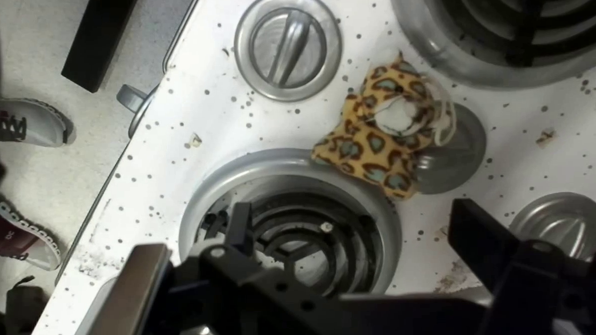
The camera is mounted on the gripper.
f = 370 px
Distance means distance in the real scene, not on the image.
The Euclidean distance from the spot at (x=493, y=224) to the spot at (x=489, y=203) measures 83 mm.
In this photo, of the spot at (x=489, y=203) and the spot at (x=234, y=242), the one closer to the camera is the spot at (x=234, y=242).
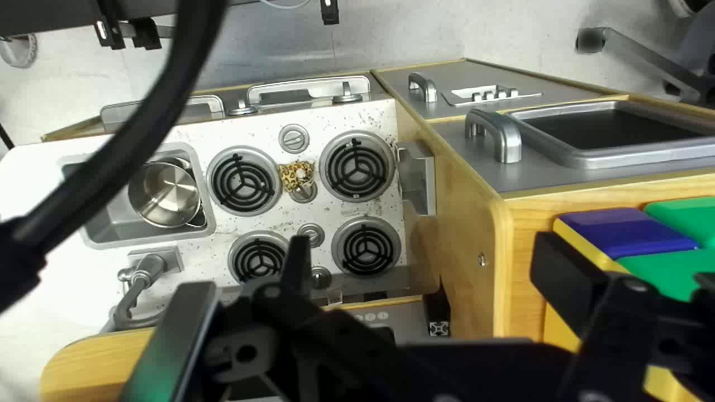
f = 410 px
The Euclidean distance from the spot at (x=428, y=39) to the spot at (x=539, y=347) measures 1143 mm.
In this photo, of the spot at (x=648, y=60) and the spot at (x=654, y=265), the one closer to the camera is the spot at (x=654, y=265).
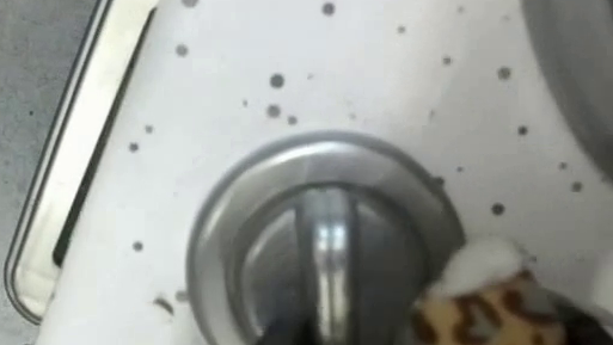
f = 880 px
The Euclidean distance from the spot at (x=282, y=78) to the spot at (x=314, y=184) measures 20 mm.
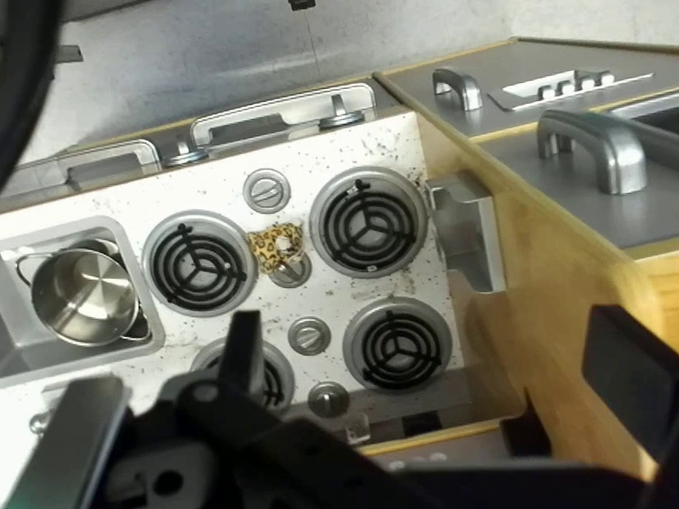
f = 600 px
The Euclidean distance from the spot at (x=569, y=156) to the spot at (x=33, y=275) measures 635 mm.
